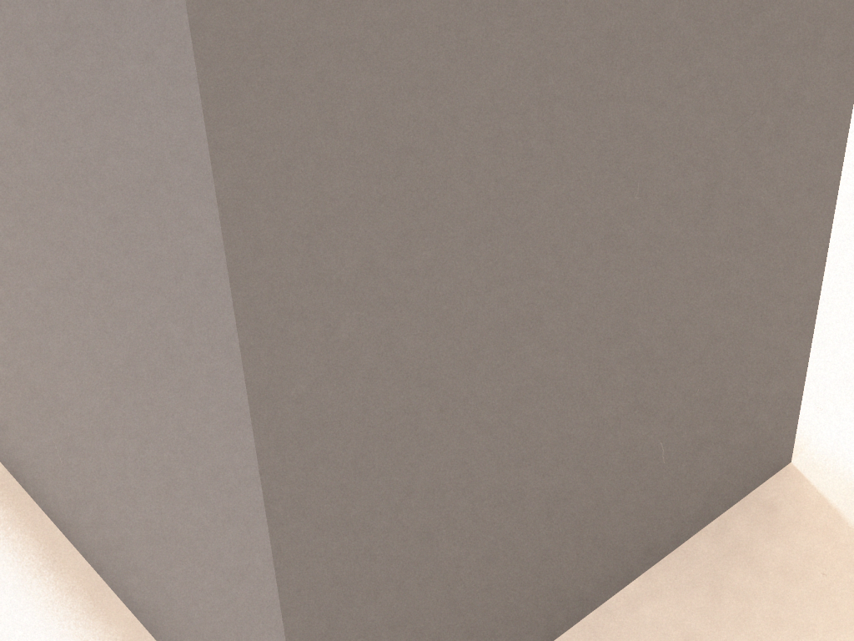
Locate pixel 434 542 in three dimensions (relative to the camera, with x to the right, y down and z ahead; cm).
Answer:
(0.2, 5.3, 29.5)

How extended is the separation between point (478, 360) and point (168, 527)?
93 mm

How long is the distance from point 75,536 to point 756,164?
235 mm

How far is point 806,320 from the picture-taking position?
377 mm

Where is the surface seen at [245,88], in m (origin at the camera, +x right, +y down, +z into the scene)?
(-0.030, -0.038, 0.203)

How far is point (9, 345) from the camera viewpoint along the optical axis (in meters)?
0.355

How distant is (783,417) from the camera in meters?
0.396

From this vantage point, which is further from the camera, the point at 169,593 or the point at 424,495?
the point at 169,593

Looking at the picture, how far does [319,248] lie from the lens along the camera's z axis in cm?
22.9

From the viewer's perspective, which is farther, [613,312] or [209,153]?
[613,312]

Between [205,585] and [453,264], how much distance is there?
0.108 m

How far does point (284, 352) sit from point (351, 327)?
1.6 centimetres

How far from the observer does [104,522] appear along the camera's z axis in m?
0.353

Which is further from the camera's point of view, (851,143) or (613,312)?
(851,143)

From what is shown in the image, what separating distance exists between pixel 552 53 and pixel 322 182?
0.194 feet

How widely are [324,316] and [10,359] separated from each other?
6.35 inches

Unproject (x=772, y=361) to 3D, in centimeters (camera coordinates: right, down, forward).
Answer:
(10.5, 1.3, 37.4)

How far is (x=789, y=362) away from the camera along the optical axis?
1.252 feet

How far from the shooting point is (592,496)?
0.336 meters

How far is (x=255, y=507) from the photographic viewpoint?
0.254 metres

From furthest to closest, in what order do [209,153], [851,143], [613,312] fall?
[851,143] > [613,312] > [209,153]

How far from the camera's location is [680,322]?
1.075 feet

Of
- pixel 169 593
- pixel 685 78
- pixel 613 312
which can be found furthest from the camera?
pixel 169 593
